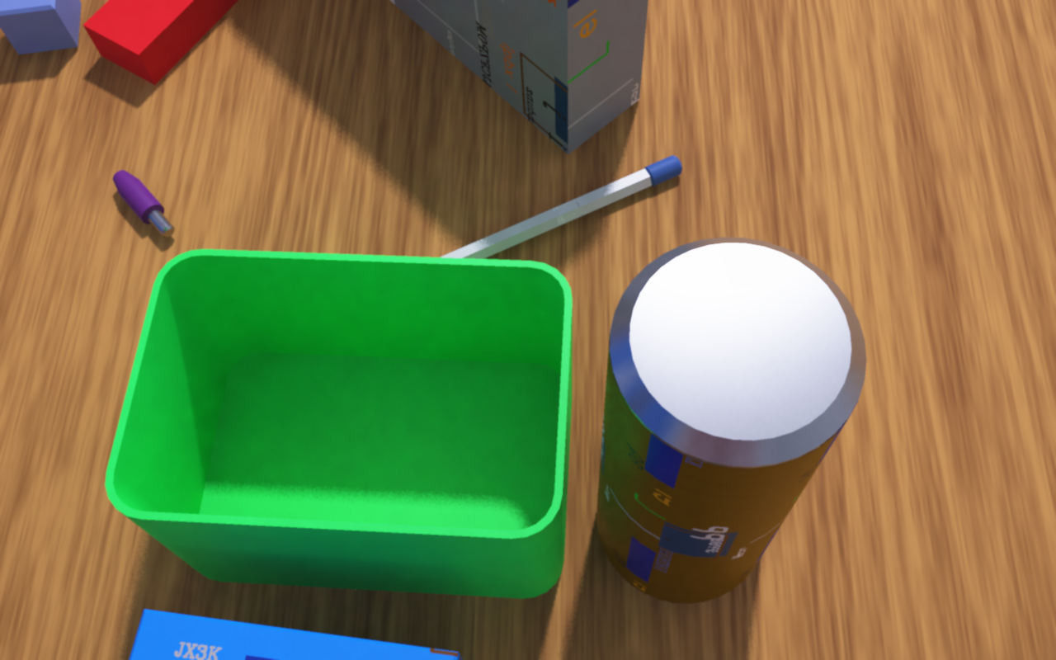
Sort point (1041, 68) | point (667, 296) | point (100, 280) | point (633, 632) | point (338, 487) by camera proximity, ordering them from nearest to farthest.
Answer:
point (667, 296) < point (633, 632) < point (338, 487) < point (100, 280) < point (1041, 68)

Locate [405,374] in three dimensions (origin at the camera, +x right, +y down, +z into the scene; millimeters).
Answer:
(-42, 15, 359)

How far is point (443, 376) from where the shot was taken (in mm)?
359

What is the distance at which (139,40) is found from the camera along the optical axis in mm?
411

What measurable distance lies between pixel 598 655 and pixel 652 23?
0.250m

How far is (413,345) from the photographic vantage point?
1.157 feet

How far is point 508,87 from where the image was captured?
40.3 cm

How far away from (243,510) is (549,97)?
17.8 cm

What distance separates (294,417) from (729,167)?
0.183 meters

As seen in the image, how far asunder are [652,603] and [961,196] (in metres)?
0.190

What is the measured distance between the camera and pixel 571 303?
29.5 cm

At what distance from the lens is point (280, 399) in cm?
35.7

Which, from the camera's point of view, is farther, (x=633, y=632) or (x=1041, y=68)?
(x=1041, y=68)

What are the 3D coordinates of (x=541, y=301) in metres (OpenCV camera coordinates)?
(0.004, -0.009, 0.318)

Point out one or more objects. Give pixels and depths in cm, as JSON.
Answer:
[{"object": "bin", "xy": [352, 421], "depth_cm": 35.3}, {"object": "pencil", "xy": [571, 209], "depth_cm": 38.2}]

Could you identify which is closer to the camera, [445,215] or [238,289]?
[238,289]

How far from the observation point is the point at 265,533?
0.276 metres

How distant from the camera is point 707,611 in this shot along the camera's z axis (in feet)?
1.061
